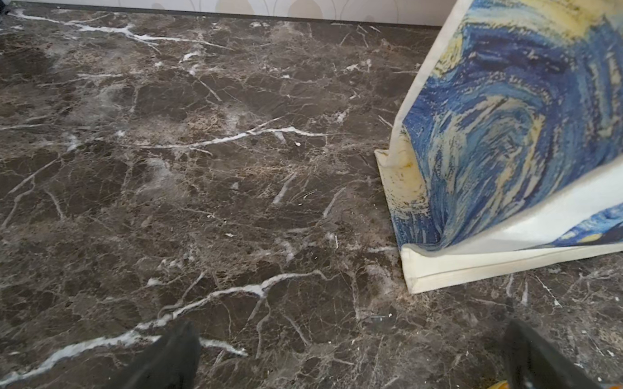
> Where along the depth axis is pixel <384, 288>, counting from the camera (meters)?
Estimated at 0.290 meters.
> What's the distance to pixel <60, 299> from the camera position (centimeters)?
28.1 centimeters.
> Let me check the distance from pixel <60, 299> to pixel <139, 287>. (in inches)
About 2.2 inches, straight-line.
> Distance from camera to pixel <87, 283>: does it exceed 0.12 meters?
Yes.
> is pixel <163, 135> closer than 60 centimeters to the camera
Yes.
